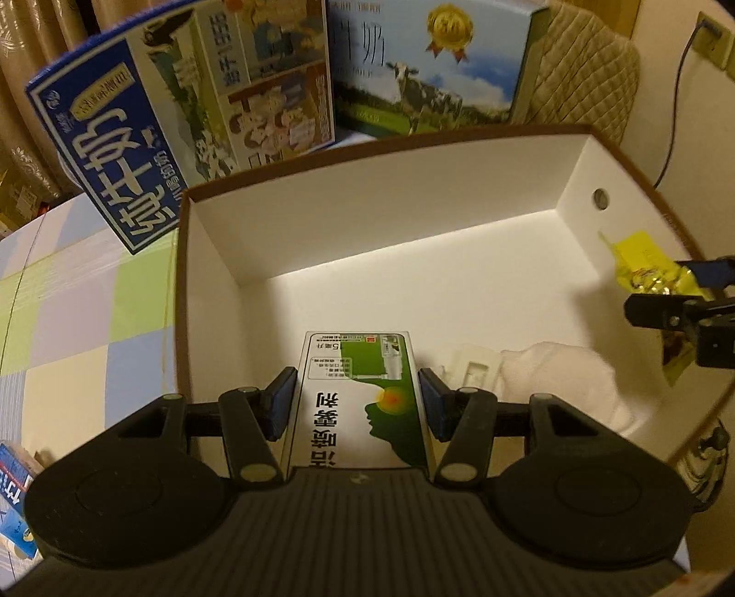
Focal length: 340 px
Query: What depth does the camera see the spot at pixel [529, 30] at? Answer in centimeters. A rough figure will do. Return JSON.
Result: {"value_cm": 20}
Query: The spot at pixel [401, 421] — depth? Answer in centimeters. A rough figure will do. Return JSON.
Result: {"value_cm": 12}
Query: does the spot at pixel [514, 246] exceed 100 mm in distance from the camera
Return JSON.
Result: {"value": true}
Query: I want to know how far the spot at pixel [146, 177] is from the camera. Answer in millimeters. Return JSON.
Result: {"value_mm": 267}
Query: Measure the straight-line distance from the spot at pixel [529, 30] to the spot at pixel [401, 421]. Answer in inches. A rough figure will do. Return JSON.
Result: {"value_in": 12}
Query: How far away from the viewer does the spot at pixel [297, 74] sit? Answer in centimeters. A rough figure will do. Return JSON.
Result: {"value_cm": 29}
